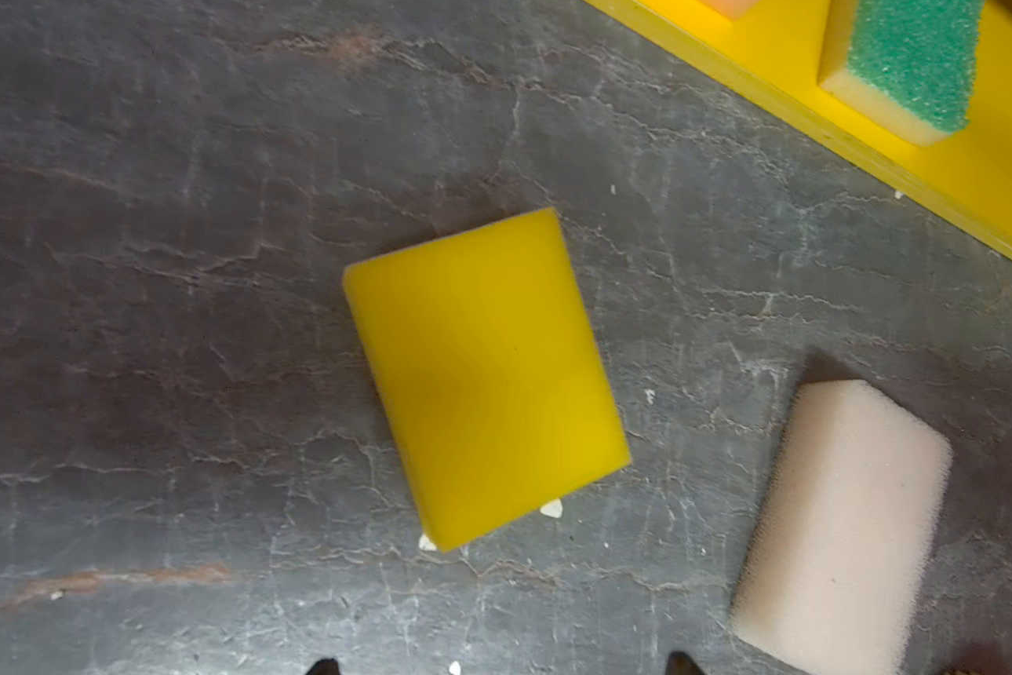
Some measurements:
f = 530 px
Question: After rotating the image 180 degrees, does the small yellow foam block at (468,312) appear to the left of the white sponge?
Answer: No.

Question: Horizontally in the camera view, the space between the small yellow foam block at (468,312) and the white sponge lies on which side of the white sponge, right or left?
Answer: Left.

